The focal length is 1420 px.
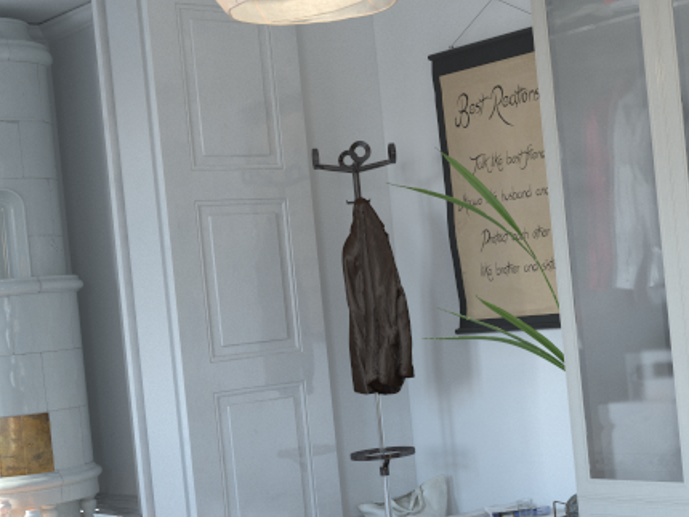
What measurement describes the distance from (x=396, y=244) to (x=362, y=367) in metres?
0.80

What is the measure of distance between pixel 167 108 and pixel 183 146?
0.50ft

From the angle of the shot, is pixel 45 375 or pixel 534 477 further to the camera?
pixel 45 375

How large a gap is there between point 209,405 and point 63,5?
11.2 feet

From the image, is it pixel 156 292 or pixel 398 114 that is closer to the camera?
pixel 156 292

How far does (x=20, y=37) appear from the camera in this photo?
784 cm

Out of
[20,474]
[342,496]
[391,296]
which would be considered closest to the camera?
[391,296]

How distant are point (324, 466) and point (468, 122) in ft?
4.84

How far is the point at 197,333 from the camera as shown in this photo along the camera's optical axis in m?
5.32

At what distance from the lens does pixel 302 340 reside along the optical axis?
5.61 metres

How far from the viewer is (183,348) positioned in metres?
5.28

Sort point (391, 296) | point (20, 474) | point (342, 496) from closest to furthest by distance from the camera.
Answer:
point (391, 296), point (342, 496), point (20, 474)

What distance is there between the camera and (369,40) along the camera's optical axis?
239 inches

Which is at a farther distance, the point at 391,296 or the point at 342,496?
the point at 342,496

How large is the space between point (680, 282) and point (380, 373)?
168 centimetres

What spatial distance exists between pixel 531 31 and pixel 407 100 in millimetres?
791

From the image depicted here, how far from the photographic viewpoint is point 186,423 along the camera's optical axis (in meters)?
5.27

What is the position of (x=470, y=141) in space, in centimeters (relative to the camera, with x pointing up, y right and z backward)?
(46, 50, -560)

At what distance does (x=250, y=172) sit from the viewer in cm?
553

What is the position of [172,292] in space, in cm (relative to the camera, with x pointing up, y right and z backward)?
(-13, -63, -529)

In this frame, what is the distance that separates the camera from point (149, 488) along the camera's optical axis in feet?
18.2

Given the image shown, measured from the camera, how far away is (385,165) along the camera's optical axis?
5.54 m

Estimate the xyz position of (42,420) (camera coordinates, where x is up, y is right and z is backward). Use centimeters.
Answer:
(-85, -158, -762)
